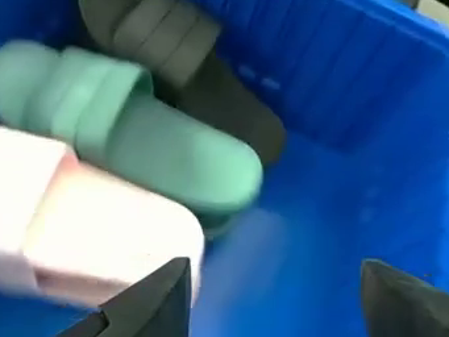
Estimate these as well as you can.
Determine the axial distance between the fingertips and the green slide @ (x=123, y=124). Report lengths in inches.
About 10.6 inches, forward only.
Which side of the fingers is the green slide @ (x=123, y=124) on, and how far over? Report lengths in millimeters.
About 110 millimeters to the left.
